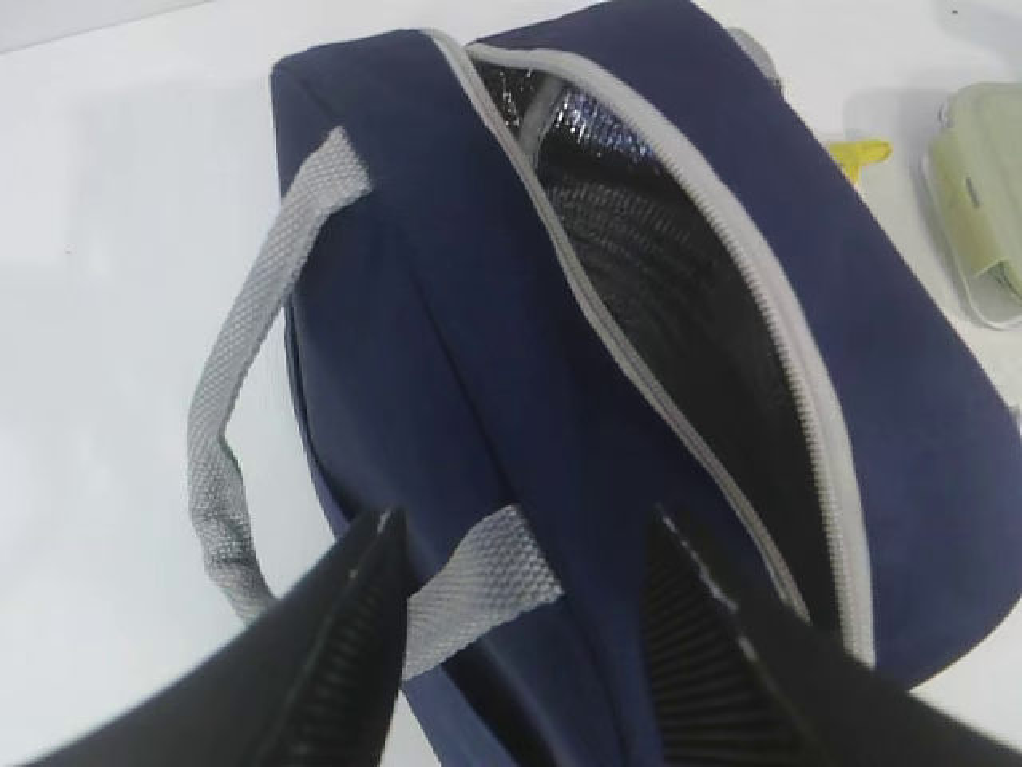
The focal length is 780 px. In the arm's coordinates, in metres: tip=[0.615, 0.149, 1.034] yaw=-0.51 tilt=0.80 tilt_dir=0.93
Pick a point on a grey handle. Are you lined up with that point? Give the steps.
Grey handle: at (478, 582)
Going straight down, the gripper lands at: (502, 615)
Gap right in the image ≈ -0.005 m
Gap up in the image ≈ 0.006 m
Image right, in the arm's axes = (cos(yaw), sin(yaw)) = (cos(-0.51), sin(-0.51)) = (0.873, -0.488)
Image up, in the arm's axes = (-sin(yaw), cos(yaw)) = (0.488, 0.873)
Move = gap right × image right + gap up × image up = -0.005 × (0.873, -0.488) + 0.006 × (0.488, 0.873) = (-0.001, 0.008) m
Goal = tip + move = (0.615, 0.149) + (-0.001, 0.008) = (0.614, 0.157) m
Distance to move = √((-0.001)² + 0.008²) = 0.008 m
Lined up (within 0.02 m)? 0.008 < 0.02, so yes
